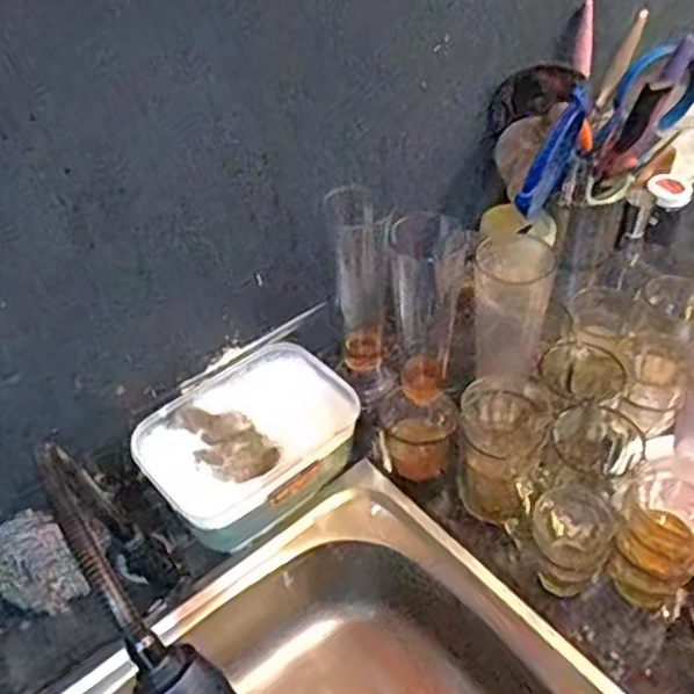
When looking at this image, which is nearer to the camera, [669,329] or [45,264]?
[45,264]

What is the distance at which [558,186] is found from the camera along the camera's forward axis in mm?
900

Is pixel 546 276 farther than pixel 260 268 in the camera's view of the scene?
No

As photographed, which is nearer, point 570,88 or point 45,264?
point 45,264

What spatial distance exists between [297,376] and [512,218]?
0.34m

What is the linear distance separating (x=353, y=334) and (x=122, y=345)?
9.38 inches

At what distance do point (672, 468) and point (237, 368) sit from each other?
41.4 centimetres

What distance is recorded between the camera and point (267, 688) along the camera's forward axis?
69.3 cm

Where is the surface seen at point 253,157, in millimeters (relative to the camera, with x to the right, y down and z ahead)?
(-83, -168, 657)

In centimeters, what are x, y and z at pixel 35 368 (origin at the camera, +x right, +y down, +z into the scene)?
(-26.0, 1.8, 61.9)

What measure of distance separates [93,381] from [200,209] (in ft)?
0.60

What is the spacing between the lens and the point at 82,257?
0.59m

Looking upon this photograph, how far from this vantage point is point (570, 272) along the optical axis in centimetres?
97.0

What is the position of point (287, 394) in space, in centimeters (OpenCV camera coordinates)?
(-5.9, 4.7, 73.5)

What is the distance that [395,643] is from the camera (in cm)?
72.8

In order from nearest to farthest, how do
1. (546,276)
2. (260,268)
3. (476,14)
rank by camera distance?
(546,276)
(260,268)
(476,14)

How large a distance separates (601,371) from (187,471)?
412 mm

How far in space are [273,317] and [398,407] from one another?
160mm

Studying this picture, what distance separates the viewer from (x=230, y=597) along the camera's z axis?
2.233ft

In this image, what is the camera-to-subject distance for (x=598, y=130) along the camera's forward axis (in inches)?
36.52

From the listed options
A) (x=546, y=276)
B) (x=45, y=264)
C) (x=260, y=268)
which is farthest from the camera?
(x=260, y=268)

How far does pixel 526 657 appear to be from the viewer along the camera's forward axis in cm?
61.7

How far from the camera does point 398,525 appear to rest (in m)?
0.70
